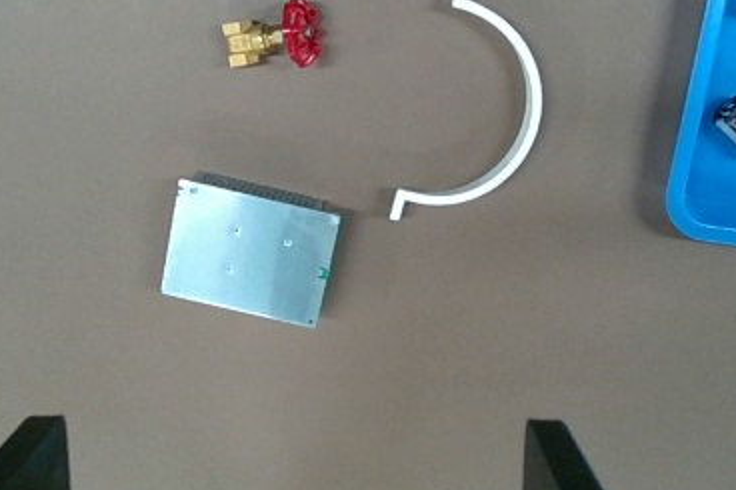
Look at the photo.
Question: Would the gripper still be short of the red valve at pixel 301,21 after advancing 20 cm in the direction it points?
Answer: yes

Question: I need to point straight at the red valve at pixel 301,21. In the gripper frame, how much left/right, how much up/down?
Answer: 2.3 cm to the left, 13.5 cm up

